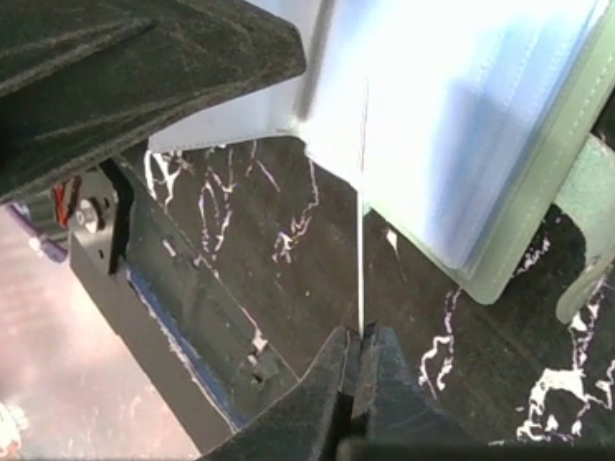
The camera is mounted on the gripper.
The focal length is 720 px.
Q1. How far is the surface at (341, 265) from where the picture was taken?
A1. 26.4 centimetres

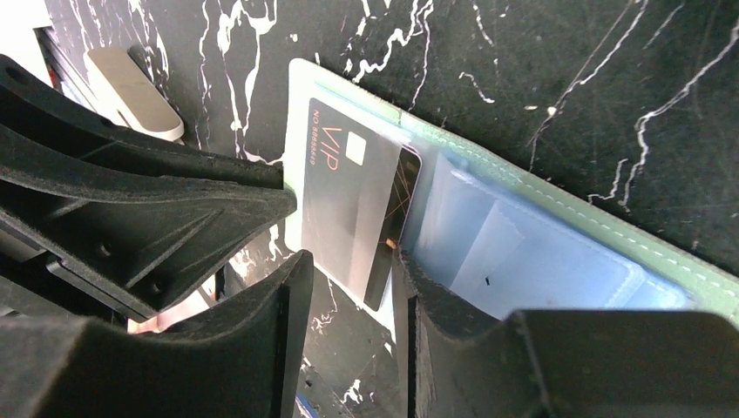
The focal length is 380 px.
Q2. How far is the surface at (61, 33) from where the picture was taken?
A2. 40.5 centimetres

